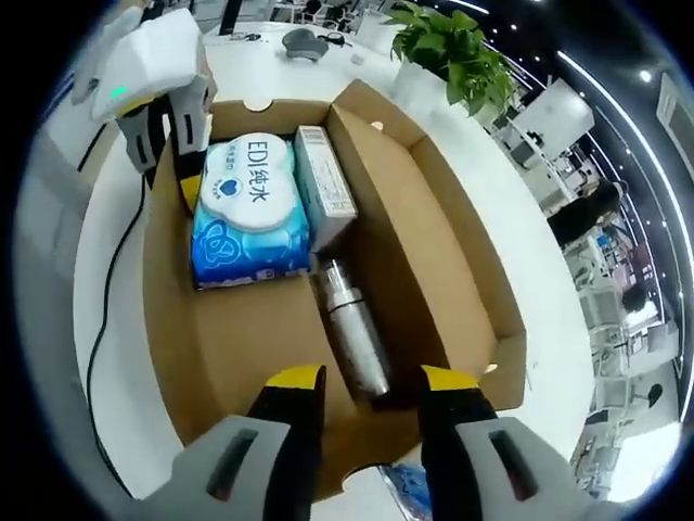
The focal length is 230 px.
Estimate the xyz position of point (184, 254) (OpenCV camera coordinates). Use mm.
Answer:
(-149, -9, 147)

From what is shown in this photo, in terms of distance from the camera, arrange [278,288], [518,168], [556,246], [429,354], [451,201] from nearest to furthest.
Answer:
[429,354], [278,288], [451,201], [556,246], [518,168]

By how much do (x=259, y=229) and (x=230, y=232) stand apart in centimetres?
2.2

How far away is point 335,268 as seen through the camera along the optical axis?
19.1 centimetres

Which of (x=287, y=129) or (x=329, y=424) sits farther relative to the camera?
(x=287, y=129)

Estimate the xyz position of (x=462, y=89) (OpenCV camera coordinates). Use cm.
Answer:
(21.9, -39.5, 36.7)

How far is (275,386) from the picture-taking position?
0.250ft

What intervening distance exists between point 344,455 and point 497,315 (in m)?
0.217

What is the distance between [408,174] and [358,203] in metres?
0.097

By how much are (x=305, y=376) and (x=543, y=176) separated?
10.540 feet

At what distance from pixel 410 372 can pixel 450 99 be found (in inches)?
21.52

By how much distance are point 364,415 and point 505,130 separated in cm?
458.6

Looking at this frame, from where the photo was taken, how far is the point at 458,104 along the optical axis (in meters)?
0.824

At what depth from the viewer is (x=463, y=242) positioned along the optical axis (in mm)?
256

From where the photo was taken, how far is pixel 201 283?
134mm

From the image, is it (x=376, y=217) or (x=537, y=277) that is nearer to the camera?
(x=376, y=217)

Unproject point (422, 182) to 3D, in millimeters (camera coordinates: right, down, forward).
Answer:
(71, -102, 264)

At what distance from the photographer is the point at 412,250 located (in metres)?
0.151

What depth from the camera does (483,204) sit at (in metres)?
0.417

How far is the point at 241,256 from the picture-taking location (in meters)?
0.138

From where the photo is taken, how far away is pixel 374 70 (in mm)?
572

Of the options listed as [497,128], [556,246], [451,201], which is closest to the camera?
[451,201]
